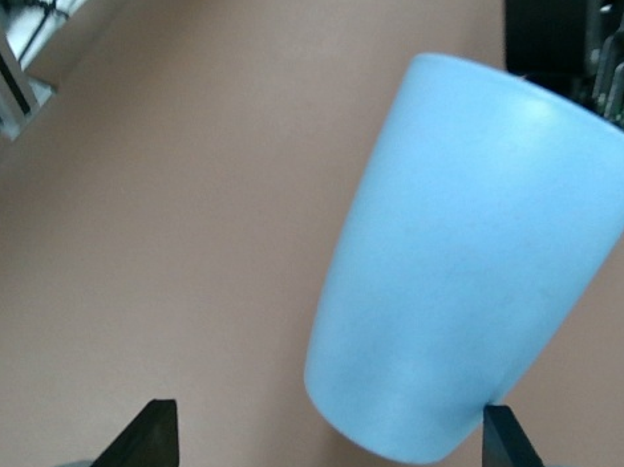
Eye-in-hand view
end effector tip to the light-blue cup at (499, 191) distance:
9 centimeters
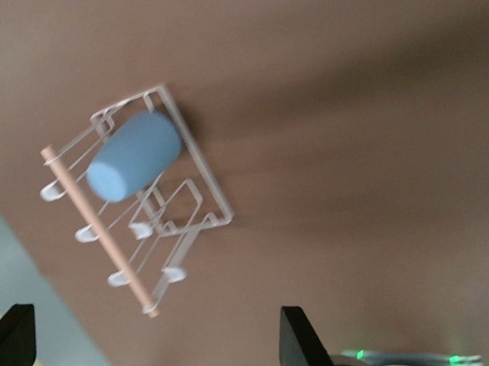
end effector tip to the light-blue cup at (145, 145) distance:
35 centimeters
